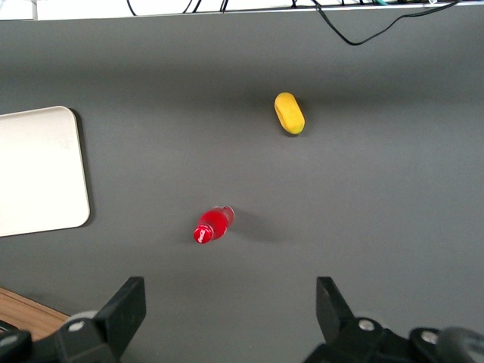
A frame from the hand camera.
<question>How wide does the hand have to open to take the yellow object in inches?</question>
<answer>1.8 in</answer>
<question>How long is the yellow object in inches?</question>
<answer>3.4 in</answer>
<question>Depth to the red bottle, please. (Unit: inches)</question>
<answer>20.1 in</answer>
